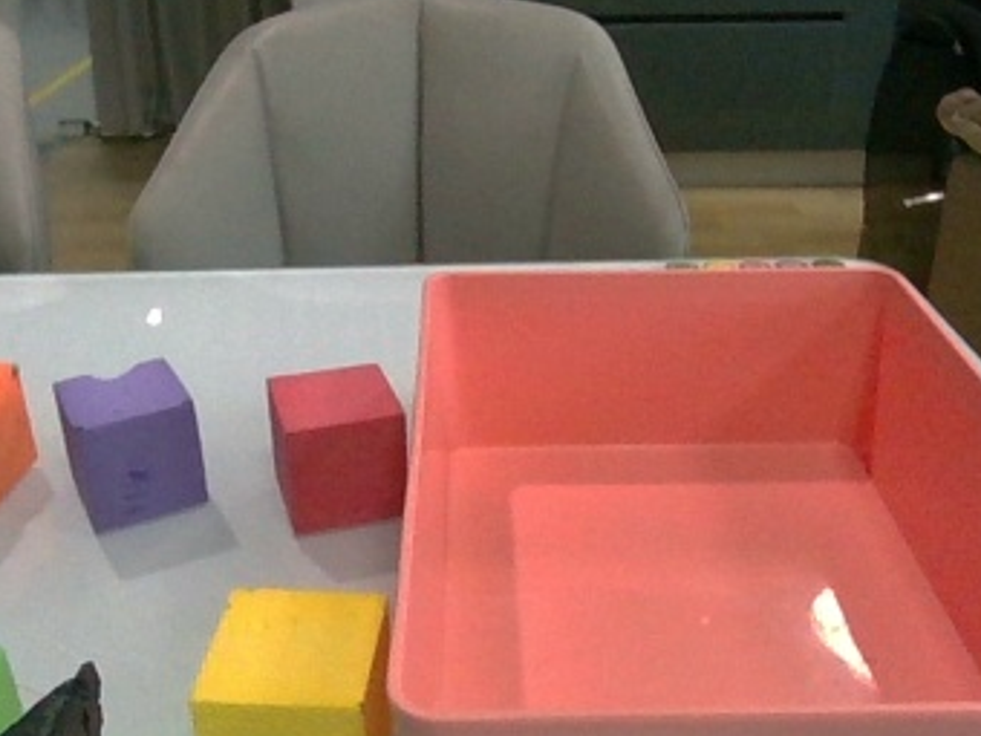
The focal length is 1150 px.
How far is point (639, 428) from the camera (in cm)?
63.3
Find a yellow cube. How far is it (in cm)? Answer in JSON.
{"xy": [292, 711], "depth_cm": 38.2}
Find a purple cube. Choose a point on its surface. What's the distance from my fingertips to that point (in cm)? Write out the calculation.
Where the fingertips would meet: at (527, 693), depth ~ 10.0 cm
Purple cube: at (131, 428), depth ~ 55.8 cm
Forward = object depth - fingertip depth = 55.8 - 10.0 = 45.8 cm
Right of the fingertips ~ -15.6 cm
Down from the fingertips ~ -2.6 cm
Distance = sqrt(forward**2 + right**2 + down**2) = sqrt(45.8**2 + (-15.6)**2 + (-2.6)**2) = 48.5 cm
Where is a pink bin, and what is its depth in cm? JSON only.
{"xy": [754, 581], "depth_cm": 53.6}
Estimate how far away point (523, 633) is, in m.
0.507
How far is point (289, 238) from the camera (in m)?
1.076
